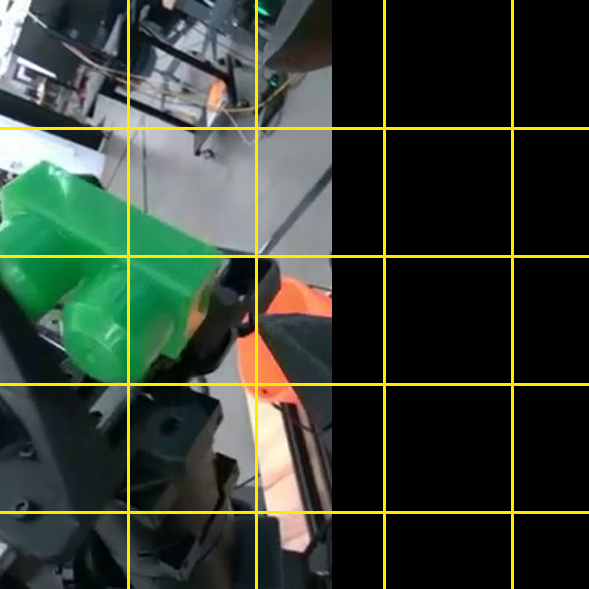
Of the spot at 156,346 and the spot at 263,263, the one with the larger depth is the spot at 263,263.
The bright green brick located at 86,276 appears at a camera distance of 13.9 centimetres.
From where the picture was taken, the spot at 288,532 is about 78.1 centimetres away.
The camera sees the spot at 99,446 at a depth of 14.6 centimetres.
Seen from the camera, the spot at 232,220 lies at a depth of 314.9 centimetres.
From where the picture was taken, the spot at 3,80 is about 569.4 centimetres away.
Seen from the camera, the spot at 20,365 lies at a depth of 13.2 centimetres.
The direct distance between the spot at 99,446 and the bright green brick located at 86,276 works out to 4.8 centimetres.
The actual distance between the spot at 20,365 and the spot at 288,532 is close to 76.4 centimetres.
